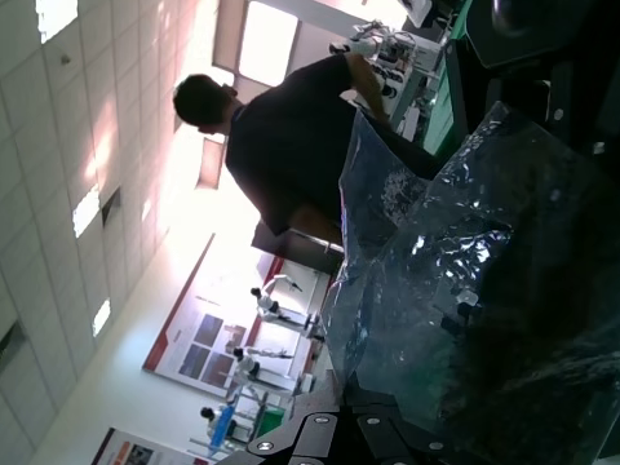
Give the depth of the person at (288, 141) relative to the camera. The person at (288, 141) sits 60.9 inches from the camera.
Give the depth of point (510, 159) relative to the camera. Point (510, 159) sits 7.0 inches from the camera.
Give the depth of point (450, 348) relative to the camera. Point (450, 348) sits 6.6 inches from the camera.
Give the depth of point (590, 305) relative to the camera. Point (590, 305) sits 6.6 inches from the camera.
